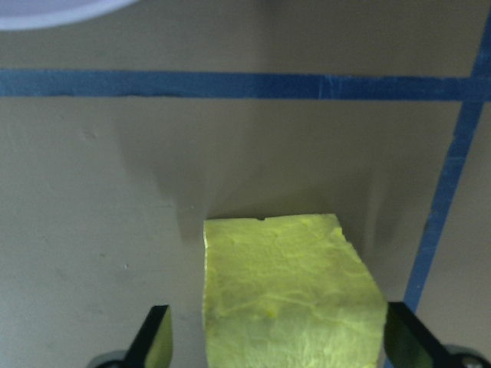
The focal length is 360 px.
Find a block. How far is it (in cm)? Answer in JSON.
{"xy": [288, 295], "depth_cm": 12.0}
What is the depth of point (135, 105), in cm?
13.7
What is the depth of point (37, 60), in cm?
12.7
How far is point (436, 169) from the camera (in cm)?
16.1
